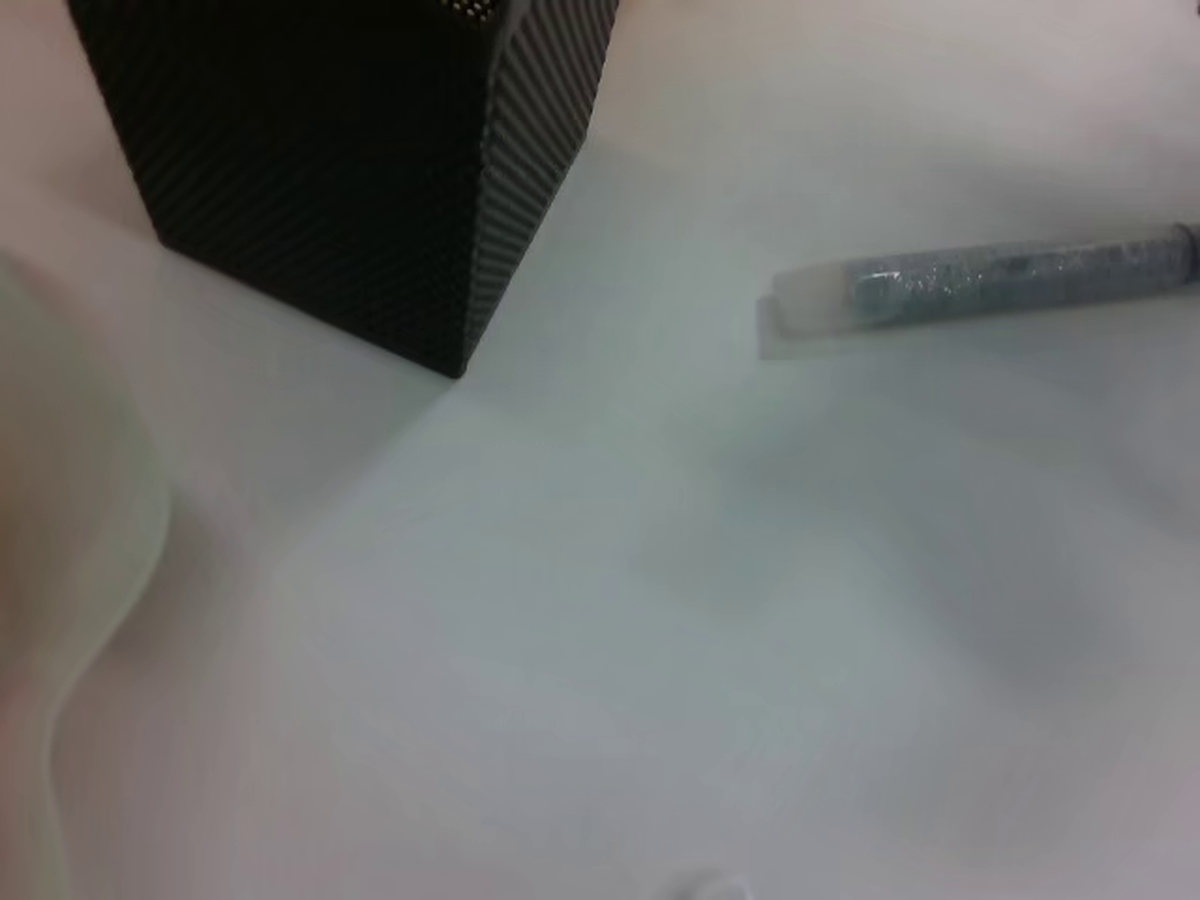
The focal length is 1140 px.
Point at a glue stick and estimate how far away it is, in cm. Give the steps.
Location: (994, 282)
Edge pixels: (978, 247), (986, 314)
Apparent span = √((986 − 978)² + (314 − 247)²) = 67 px
Real span ≈ 1.6 cm
Distance from the camera = focal length × real span / apparent span = 1140 × 1.6 / 67 = 27.2 cm
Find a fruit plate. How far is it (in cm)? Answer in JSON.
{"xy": [57, 565], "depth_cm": 19.6}
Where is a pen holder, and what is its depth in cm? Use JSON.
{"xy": [359, 169], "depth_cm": 18.5}
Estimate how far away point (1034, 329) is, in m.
0.264
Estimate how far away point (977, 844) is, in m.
0.222
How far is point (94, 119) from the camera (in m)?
0.252
